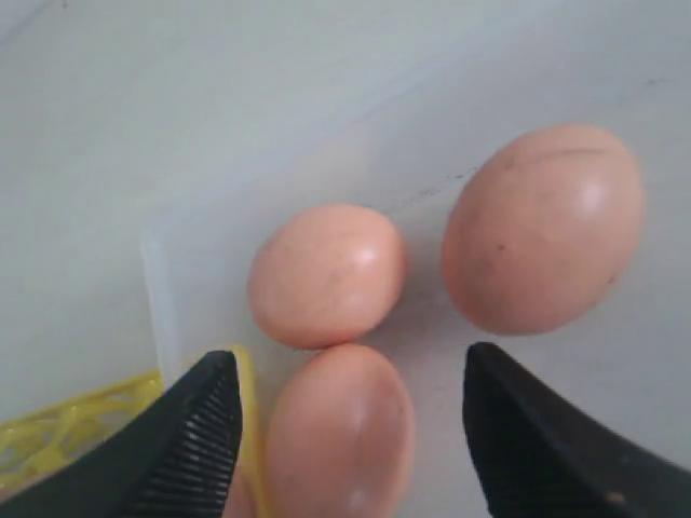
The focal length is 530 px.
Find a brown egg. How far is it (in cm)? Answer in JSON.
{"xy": [541, 237], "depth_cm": 11.8}
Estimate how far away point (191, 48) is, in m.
0.264
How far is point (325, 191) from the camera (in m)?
0.209
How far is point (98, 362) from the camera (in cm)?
26.3
